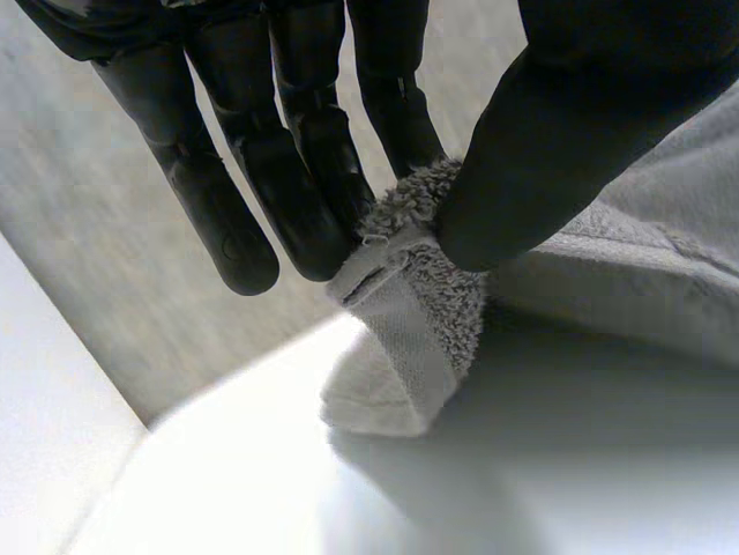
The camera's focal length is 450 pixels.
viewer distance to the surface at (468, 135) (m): 0.65
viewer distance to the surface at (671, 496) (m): 0.18
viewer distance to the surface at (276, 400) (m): 0.47
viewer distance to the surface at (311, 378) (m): 0.48
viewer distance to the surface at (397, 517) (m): 0.23
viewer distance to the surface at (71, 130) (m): 0.55
